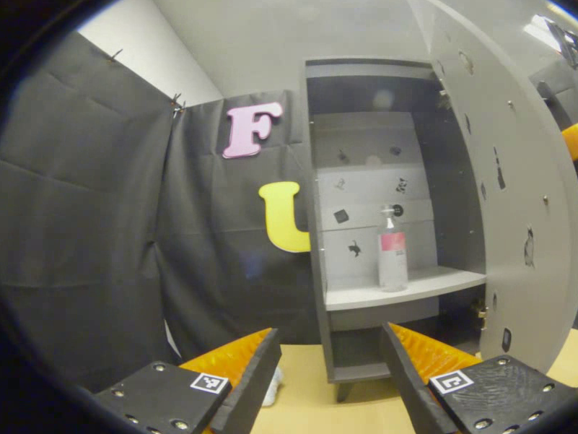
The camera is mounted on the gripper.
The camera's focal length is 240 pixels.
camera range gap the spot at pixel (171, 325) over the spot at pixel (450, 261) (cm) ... 40
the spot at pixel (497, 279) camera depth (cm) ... 30
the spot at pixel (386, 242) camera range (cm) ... 45
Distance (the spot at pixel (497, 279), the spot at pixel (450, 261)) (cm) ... 26
